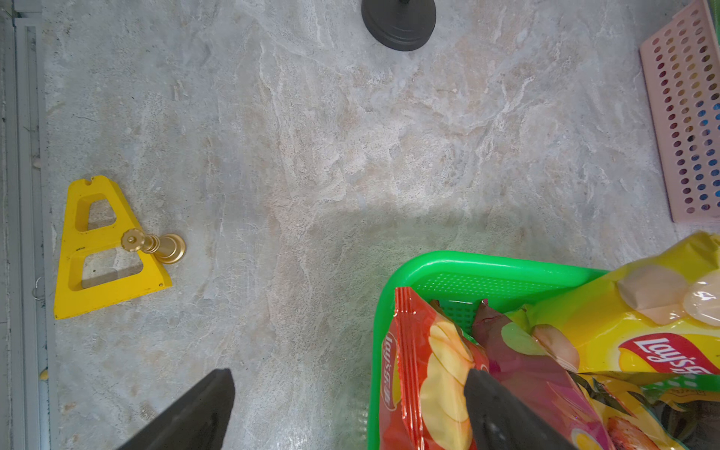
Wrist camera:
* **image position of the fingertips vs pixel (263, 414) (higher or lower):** Higher
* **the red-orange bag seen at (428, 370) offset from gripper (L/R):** Right 4 cm
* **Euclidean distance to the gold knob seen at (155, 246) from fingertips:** 23 cm
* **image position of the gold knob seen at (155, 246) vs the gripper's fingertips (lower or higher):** Higher
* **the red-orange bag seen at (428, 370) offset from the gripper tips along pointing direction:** 3 cm
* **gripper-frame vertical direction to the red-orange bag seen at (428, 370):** Down
